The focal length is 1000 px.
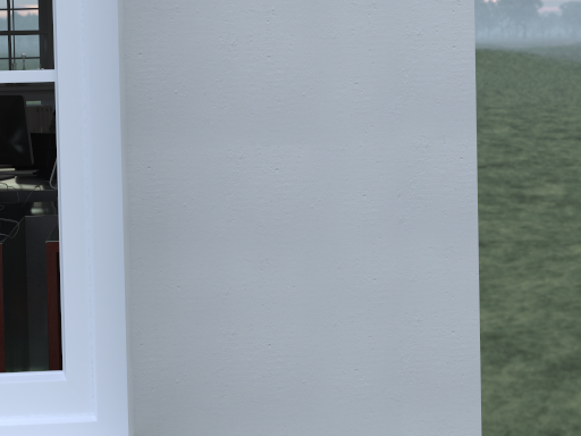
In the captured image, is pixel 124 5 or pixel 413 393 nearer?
pixel 124 5

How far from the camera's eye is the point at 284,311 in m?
2.05

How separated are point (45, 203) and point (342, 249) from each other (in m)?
2.98

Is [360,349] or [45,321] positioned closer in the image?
[360,349]

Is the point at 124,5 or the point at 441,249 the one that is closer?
the point at 124,5

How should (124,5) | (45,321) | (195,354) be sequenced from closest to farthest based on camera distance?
(124,5)
(195,354)
(45,321)

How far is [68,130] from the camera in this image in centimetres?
182

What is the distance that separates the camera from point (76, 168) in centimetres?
184

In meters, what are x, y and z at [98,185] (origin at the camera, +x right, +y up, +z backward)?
(-0.35, 0.06, -1.83)

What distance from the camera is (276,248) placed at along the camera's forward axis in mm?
2032

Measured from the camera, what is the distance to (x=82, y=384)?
191 cm

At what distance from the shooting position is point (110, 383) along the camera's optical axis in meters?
1.90

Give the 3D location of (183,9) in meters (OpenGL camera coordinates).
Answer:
(-0.21, 0.41, -1.93)

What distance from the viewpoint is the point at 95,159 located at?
182cm

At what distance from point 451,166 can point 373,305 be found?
320 mm

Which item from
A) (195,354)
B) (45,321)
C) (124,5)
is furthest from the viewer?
(45,321)

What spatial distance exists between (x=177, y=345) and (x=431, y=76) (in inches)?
29.0

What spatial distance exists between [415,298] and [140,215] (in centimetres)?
58

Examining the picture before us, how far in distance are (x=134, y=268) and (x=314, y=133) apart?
45cm

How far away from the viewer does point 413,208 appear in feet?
6.74

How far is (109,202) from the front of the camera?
184 cm

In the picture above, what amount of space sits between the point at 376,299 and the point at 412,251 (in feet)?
0.39

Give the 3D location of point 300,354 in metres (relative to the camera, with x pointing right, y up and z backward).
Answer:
(0.02, -0.27, -2.07)
